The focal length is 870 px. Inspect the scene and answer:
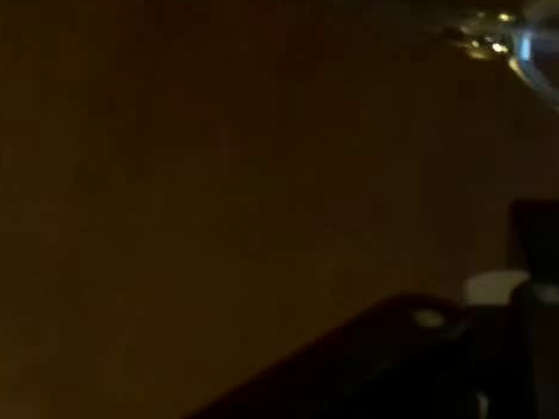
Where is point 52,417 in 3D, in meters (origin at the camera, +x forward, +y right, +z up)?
(0.413, -0.101, -0.093)

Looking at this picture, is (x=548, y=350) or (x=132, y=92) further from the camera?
(x=132, y=92)

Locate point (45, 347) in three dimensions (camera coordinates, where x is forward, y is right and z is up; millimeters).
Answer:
(411, -104, -62)

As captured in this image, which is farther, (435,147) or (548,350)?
(435,147)

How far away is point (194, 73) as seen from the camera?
39.6 centimetres

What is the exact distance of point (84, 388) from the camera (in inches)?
16.19

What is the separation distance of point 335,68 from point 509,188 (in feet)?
0.316

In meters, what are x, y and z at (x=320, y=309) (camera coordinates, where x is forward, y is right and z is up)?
(0.399, 0.019, -0.045)

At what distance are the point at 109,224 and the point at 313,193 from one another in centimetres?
9.2

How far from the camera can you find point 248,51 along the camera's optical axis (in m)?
0.394

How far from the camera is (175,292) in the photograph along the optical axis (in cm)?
40.4

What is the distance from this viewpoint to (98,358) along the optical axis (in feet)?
1.344

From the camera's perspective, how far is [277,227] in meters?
0.398

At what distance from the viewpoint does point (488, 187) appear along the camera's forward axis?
388mm

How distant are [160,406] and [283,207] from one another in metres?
0.106

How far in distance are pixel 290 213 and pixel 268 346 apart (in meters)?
0.061

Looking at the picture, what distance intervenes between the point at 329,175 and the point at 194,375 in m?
0.110

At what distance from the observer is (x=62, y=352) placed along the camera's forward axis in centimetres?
41.1

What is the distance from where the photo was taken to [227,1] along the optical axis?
1.289ft

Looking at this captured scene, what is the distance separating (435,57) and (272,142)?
0.272ft

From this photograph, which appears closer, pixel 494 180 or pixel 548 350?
pixel 548 350
